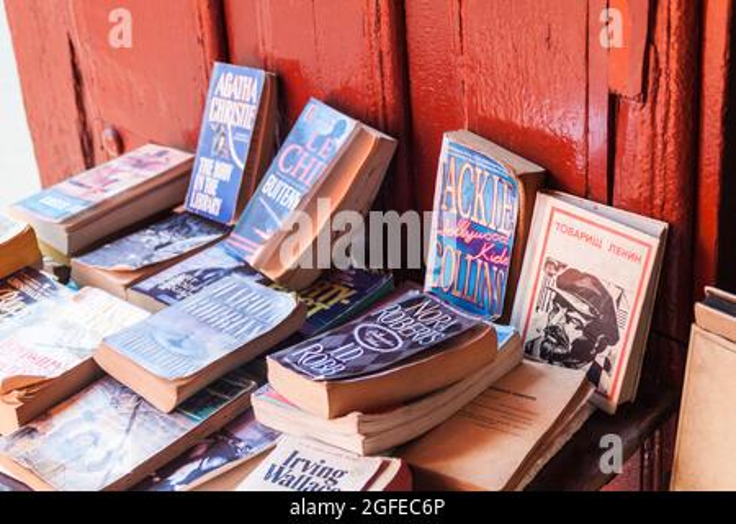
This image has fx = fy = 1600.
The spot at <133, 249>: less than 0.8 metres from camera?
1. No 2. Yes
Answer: 1
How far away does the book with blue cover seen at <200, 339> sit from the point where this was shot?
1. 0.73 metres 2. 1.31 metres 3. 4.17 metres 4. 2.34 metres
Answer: 2
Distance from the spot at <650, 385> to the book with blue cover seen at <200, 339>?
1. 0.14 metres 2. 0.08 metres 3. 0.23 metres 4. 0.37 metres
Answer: 4
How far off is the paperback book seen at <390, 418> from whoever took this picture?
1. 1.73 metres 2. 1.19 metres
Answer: 2
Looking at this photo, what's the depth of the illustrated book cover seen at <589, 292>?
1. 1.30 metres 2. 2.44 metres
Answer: 1
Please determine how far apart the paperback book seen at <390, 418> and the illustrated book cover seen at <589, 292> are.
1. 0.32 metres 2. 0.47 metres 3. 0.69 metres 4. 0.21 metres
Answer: 4
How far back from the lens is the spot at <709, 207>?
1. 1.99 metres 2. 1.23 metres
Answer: 2
